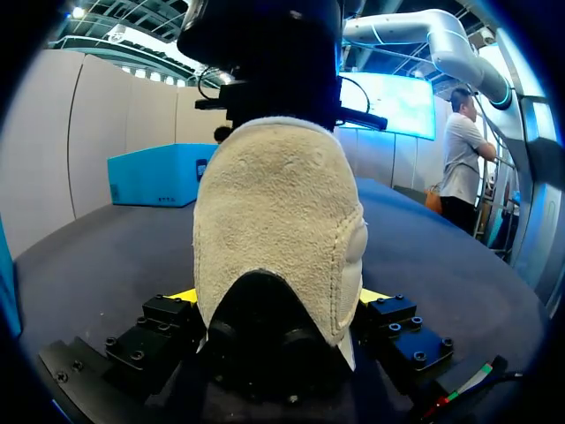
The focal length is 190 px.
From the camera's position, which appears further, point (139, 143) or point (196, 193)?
point (139, 143)

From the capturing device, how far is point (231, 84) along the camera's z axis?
0.321 feet

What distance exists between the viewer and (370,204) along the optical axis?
430 mm

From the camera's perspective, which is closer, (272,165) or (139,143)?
(272,165)

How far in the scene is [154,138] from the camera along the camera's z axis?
5.638ft

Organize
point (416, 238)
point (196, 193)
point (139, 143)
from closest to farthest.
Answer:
point (416, 238), point (196, 193), point (139, 143)

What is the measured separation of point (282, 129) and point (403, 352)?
3.56 inches

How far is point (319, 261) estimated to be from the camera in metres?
0.060

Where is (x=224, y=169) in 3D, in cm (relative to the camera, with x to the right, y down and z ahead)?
(-2.1, -1.7, 6.6)

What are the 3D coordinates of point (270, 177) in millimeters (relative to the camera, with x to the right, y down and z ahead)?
(-3, -13, 62)

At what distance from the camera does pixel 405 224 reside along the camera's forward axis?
305 millimetres

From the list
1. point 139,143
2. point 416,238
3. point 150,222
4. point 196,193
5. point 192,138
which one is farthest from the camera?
point 192,138

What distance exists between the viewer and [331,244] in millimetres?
61

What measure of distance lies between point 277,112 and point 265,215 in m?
0.077

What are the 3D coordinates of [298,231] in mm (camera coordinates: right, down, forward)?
(6, 5, 60)

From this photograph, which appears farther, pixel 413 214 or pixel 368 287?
pixel 413 214

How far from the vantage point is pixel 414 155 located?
1561mm

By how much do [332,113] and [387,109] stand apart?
1946mm

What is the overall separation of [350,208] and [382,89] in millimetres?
2075

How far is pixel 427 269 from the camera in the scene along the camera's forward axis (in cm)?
16.5

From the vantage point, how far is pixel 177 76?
3038mm

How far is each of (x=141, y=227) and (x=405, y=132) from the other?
80.65 inches

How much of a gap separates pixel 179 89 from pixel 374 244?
2716mm
